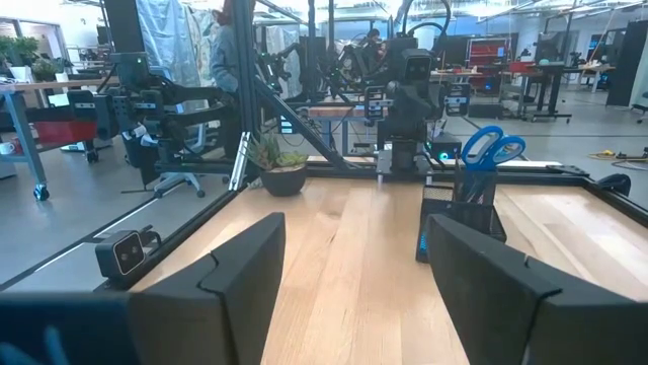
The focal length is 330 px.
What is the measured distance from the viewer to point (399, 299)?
0.369 meters

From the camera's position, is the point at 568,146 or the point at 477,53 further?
the point at 477,53

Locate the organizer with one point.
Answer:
(456, 217)

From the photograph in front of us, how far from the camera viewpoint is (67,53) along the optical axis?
366.5 centimetres

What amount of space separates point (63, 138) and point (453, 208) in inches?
159.66

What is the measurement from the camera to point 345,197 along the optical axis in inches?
26.24

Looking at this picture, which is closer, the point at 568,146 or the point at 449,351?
the point at 449,351

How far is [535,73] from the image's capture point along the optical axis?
444.1 cm

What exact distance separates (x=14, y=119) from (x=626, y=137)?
645.9 cm

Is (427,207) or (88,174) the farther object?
(88,174)

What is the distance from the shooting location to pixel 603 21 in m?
4.413

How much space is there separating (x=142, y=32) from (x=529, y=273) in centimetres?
344.3

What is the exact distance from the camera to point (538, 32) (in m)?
4.304

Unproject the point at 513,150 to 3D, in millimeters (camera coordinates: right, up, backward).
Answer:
(259, 41, -444)

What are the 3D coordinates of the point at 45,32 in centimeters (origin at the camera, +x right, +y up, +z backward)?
(-314.9, 167.2, -367.9)

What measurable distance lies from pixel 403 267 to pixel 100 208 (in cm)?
284.9

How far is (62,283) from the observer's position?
1.698 meters

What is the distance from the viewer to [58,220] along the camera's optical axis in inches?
93.63
